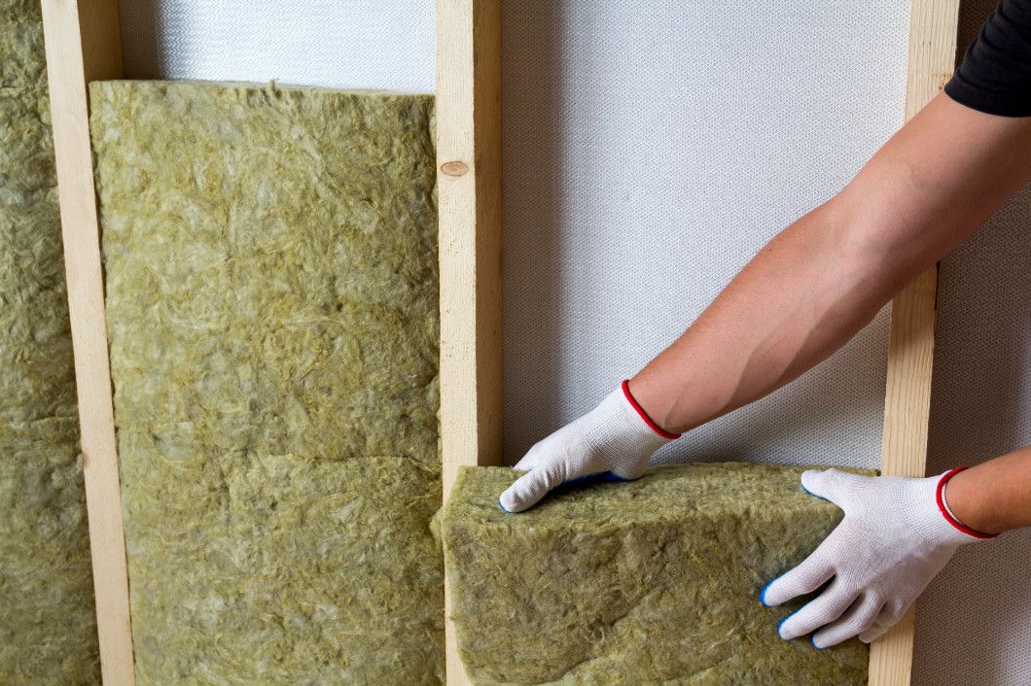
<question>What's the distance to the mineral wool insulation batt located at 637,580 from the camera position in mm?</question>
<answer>1108 mm.</answer>
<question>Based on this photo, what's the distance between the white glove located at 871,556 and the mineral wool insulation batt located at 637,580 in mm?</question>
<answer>206 mm.</answer>
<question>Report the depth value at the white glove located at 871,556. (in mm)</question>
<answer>1093 mm.</answer>
